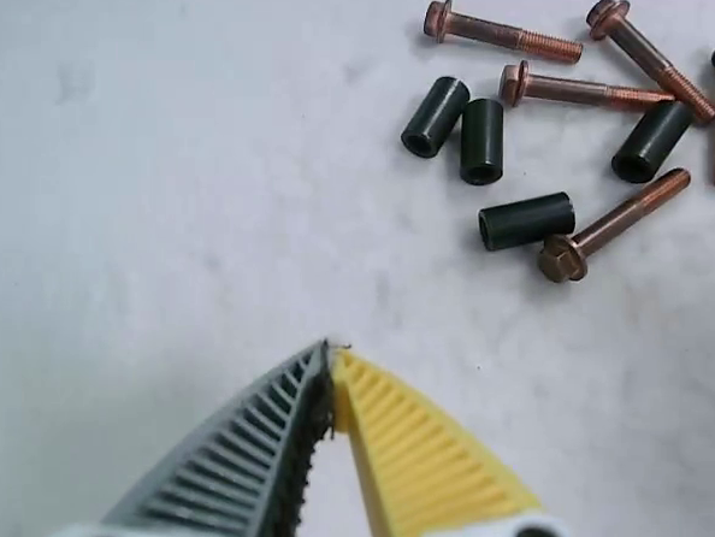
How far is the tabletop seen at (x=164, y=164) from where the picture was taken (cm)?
23.2cm.
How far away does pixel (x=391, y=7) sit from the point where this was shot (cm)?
25.2cm.
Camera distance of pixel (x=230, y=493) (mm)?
85mm.
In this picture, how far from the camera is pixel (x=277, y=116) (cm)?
23.6cm.
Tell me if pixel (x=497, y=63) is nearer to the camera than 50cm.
Yes.
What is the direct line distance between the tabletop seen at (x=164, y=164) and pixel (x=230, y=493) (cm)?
17.9cm.
